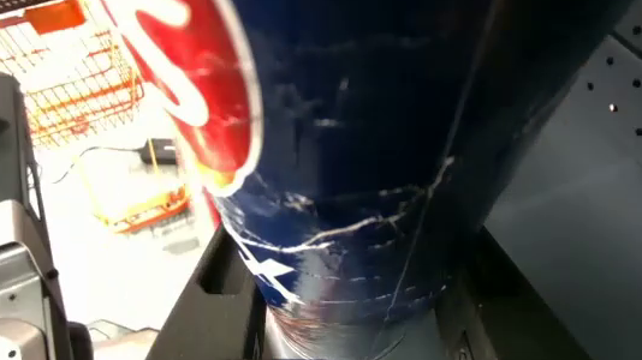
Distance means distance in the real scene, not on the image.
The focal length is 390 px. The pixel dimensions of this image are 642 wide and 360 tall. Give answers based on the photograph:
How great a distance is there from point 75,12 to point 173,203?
618 millimetres

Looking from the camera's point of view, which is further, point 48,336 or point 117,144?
point 117,144

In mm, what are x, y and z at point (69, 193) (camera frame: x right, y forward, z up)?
(-808, 1257, -44)

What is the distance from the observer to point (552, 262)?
10.29 inches

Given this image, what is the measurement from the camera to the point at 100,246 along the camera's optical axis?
1.135m

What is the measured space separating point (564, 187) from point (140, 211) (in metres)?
1.124

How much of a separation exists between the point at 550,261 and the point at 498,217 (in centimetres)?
4.2

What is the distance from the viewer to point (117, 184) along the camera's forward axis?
1255mm

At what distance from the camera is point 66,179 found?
127.9cm

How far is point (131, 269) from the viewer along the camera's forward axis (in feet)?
3.552

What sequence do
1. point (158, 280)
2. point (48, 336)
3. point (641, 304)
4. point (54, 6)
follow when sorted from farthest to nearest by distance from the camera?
point (158, 280)
point (54, 6)
point (48, 336)
point (641, 304)

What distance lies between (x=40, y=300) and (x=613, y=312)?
45.7cm

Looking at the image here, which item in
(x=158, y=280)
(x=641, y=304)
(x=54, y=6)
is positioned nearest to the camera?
(x=641, y=304)

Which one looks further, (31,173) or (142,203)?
(142,203)

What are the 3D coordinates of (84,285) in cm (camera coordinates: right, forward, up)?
(-66.7, 110.2, -29.7)

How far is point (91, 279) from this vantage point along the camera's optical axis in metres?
1.100

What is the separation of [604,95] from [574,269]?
13.6 centimetres

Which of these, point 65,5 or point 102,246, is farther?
point 102,246

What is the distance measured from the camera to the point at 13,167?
0.406m

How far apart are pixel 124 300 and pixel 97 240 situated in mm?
209

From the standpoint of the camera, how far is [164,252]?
1.086 metres

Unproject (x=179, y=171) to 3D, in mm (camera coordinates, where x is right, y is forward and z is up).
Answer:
(-441, 1234, 29)

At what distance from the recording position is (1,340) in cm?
32.2
